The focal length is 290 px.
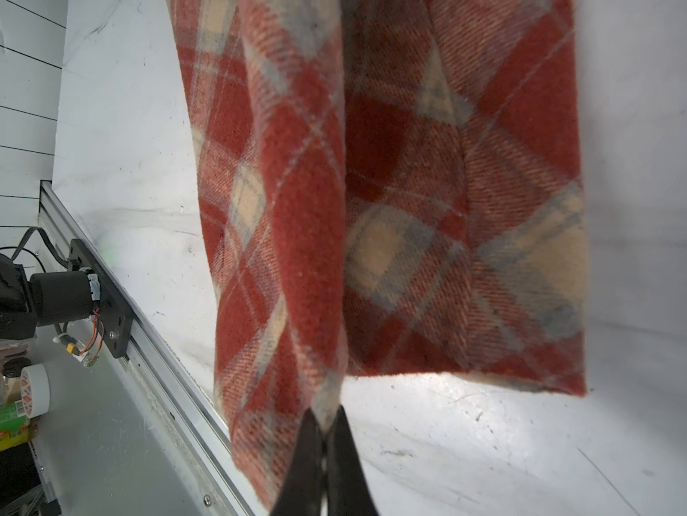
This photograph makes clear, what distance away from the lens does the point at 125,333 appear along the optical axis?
34.2 centimetres

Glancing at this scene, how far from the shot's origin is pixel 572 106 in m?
0.119

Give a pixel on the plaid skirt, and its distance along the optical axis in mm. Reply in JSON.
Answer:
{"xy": [392, 201], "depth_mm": 127}

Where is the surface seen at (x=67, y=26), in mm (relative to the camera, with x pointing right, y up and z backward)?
(-438, 342, -427)

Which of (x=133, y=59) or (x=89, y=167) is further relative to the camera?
(x=89, y=167)

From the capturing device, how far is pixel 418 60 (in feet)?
0.416

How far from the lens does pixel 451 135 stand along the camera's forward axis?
12.6cm

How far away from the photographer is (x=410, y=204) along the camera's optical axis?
0.126m

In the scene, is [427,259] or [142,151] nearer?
[427,259]

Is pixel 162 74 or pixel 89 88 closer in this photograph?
pixel 162 74

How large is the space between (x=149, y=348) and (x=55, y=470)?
1.590 feet

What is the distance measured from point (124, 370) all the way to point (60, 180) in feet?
1.134

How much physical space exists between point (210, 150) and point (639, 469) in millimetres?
245

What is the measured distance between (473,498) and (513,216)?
134 millimetres

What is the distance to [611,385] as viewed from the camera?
124mm

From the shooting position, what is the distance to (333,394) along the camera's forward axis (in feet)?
0.262

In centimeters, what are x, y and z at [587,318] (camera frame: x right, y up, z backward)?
(10.2, -2.4, -12.7)

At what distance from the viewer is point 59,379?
1.614ft
